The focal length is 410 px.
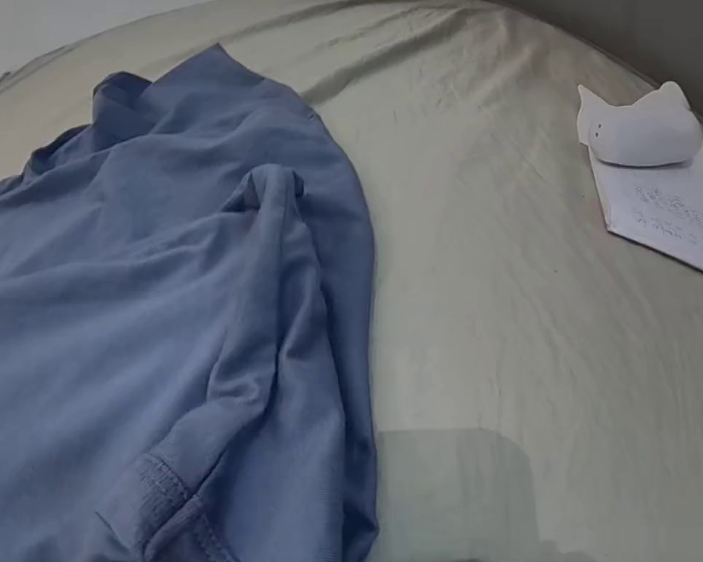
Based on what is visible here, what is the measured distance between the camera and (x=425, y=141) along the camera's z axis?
0.240 metres

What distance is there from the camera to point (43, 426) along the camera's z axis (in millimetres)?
152

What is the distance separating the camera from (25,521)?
0.125 meters

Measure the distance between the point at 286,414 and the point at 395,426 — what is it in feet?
0.137

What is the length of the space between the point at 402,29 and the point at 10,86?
885 mm

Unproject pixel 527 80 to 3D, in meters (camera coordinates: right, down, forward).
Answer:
(0.158, -0.189, 0.335)

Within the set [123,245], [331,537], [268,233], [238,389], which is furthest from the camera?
[123,245]

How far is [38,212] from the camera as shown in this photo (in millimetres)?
214

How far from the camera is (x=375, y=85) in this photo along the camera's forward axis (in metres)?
0.309

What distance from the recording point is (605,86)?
1.168 ft

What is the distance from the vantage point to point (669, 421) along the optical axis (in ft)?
0.375

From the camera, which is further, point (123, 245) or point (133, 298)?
point (123, 245)

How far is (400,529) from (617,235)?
6.76 inches

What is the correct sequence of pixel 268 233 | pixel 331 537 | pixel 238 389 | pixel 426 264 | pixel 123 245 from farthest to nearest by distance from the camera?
1. pixel 123 245
2. pixel 268 233
3. pixel 426 264
4. pixel 238 389
5. pixel 331 537

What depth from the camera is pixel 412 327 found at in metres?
0.144

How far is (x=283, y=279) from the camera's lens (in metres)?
0.179

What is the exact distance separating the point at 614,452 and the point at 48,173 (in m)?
0.338

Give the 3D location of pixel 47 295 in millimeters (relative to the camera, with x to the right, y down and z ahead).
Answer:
(-173, -1, 195)

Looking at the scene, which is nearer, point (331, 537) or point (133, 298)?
point (331, 537)

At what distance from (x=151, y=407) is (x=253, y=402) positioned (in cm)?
5.4

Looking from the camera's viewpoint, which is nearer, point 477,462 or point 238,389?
point 477,462

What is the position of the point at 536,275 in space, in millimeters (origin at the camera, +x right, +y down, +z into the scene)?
(76, -5, 161)

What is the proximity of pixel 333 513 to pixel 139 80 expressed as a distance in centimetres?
37.2
